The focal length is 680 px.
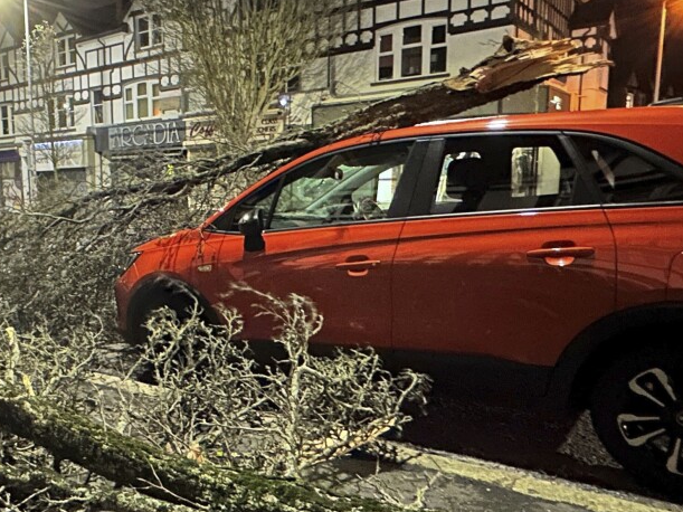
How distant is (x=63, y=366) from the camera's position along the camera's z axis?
3.35 m

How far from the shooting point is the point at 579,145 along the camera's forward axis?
12.1 ft

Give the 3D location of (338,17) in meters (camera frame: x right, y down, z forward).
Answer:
(-0.26, -6.36, 18.80)

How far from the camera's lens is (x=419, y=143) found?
3.97 m

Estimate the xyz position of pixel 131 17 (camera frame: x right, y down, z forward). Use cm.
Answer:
(-863, -985, 2681)

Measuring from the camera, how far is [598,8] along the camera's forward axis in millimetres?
26255

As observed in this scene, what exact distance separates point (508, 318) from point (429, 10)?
65.0 ft

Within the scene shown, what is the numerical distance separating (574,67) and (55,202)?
446 cm

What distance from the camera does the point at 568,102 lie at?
974 inches

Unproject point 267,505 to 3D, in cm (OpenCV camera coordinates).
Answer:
(-26, 86, 233)

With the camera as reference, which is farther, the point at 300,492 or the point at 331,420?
the point at 331,420

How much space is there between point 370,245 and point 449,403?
1.32 m

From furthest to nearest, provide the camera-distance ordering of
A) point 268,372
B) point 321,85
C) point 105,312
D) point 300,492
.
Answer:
1. point 321,85
2. point 105,312
3. point 268,372
4. point 300,492

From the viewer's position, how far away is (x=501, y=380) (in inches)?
140

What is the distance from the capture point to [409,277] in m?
3.67

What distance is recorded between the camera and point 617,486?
11.4ft

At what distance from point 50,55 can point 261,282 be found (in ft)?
66.2

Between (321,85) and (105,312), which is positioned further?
(321,85)

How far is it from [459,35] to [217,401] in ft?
65.4

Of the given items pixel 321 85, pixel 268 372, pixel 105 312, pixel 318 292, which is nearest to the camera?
pixel 268 372

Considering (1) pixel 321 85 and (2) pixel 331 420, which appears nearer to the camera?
(2) pixel 331 420

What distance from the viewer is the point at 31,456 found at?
274 cm

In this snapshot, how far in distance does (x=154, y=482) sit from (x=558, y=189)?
7.85 feet
